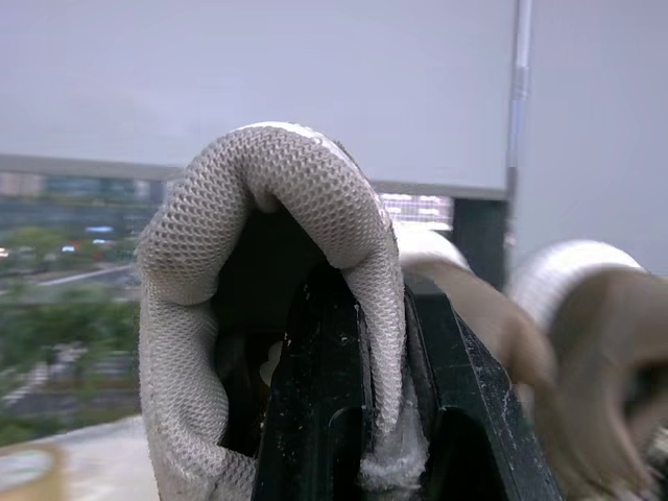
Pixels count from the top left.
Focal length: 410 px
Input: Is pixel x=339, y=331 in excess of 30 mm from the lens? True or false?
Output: True.
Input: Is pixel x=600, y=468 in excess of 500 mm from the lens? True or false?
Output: False.
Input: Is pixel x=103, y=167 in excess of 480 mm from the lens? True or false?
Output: True.
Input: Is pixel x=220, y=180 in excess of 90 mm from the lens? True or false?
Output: False.
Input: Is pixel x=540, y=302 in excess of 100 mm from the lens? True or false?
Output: True.
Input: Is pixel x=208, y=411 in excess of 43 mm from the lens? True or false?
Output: True.
